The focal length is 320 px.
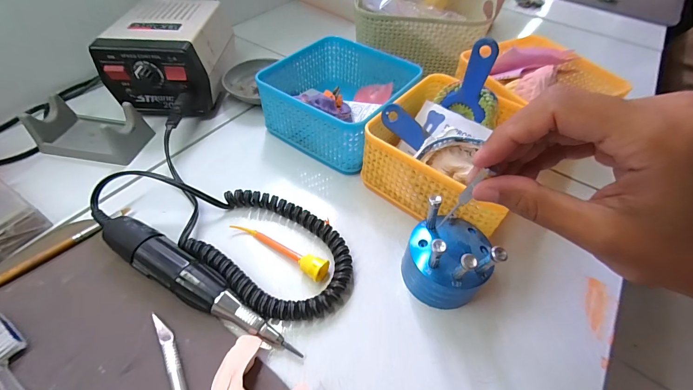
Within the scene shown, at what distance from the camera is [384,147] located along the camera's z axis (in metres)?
0.26

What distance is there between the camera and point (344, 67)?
39.9cm

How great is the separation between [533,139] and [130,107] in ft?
1.16

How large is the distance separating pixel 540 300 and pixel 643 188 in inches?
5.71

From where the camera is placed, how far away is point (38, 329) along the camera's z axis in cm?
21.5

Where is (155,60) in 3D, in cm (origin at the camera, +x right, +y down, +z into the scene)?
(-18.9, -13.2, 31.2)

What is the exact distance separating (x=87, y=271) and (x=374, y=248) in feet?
0.74

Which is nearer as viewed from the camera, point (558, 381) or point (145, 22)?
point (558, 381)

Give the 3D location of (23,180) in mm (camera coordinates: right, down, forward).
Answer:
(-293, -13, 288)

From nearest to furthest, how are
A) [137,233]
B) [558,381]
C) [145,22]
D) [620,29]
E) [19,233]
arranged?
1. [558,381]
2. [137,233]
3. [19,233]
4. [145,22]
5. [620,29]

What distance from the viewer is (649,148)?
11.8 centimetres

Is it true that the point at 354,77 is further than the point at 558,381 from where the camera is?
Yes

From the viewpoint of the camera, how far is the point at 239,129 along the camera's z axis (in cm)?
36.3

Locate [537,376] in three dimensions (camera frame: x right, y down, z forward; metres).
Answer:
(0.128, 0.121, 0.212)

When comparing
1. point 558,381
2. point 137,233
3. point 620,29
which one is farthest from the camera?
point 620,29

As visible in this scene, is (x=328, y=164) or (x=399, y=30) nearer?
(x=328, y=164)

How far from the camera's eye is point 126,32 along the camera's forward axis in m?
0.32

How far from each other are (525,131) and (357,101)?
0.825 feet

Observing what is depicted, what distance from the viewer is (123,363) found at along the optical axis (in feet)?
0.67

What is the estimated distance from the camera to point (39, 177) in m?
0.30

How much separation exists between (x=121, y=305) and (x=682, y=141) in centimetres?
31.8

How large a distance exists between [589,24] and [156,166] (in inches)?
30.63

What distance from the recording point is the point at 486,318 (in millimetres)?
233
